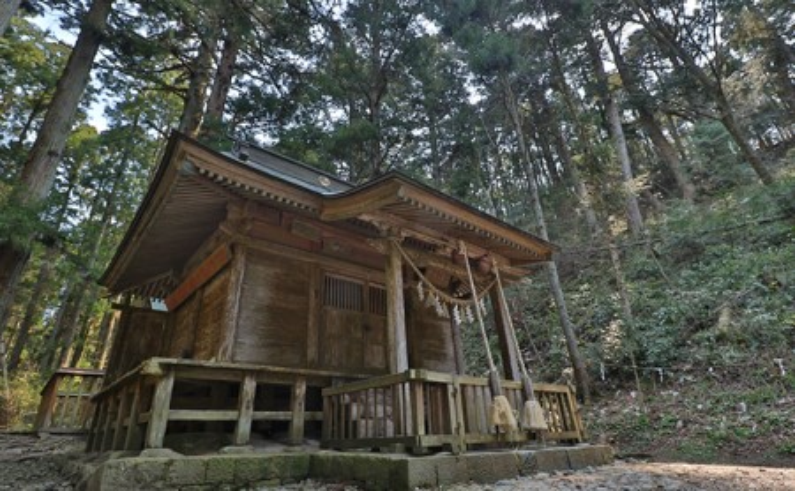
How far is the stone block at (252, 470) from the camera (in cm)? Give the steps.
Edge pixels: (231, 474), (272, 474)
Real size: about 40.5 cm
Apparent size = 272 - 231 = 41 px
Focal length: about 420 px
Distance = focal length * real size / apparent size = 420 * 40.5 / 41 = 414.9 cm
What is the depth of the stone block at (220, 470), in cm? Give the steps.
Edge pixels: (218, 455), (218, 488)
Real size: about 31.3 cm
Apparent size = 488 - 455 = 33 px
Distance = focal length * real size / apparent size = 420 * 31.3 / 33 = 398.4 cm
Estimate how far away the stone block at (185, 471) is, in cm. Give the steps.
Edge pixels: (170, 474), (205, 474)
Real size: about 32.9 cm
Apparent size = 205 - 170 = 35 px
Distance = focal length * real size / apparent size = 420 * 32.9 / 35 = 394.8 cm
